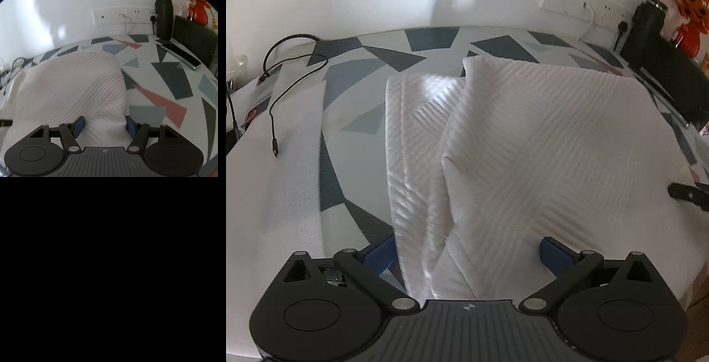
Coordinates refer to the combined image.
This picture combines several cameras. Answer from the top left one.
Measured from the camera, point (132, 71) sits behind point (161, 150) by 21 cm.
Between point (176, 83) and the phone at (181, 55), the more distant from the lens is the phone at (181, 55).
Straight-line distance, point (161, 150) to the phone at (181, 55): 37 cm.
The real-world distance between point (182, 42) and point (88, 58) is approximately 53 cm.
